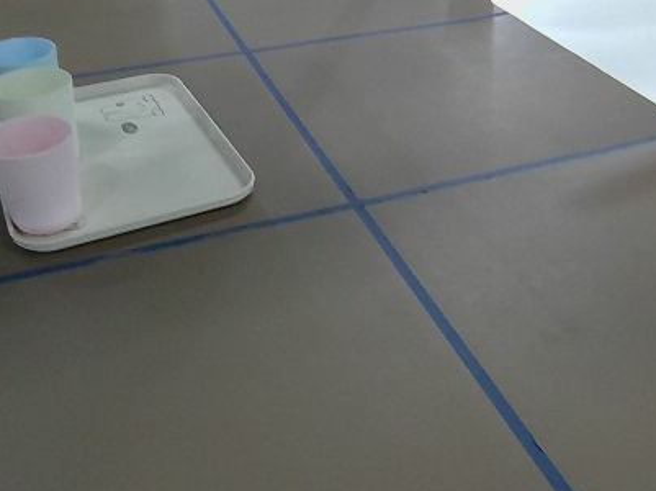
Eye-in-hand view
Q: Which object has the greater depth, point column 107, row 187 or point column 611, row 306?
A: I think point column 107, row 187.
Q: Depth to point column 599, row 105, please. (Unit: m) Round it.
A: It's roughly 0.86 meters from the lens.
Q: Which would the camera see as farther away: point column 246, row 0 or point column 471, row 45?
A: Point column 246, row 0, I'd say.
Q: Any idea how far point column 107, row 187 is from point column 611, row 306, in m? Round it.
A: Estimated: 0.47 meters.
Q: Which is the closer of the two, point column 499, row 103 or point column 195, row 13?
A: Point column 499, row 103 is nearer the lens.
